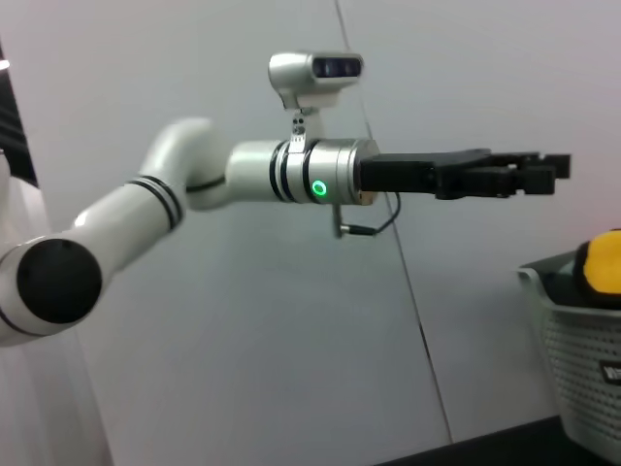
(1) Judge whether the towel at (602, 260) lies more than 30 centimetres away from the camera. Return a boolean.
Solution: true
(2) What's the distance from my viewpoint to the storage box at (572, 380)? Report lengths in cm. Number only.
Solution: 60.1
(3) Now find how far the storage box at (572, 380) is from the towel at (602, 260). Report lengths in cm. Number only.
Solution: 13.2
